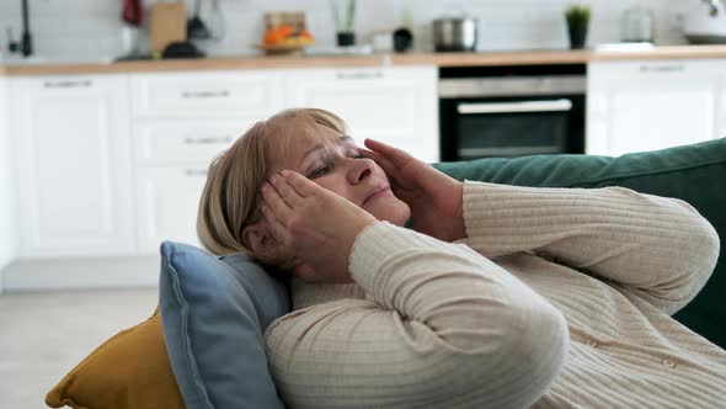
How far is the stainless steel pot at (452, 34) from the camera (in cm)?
480.5
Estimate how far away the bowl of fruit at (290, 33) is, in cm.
497.7
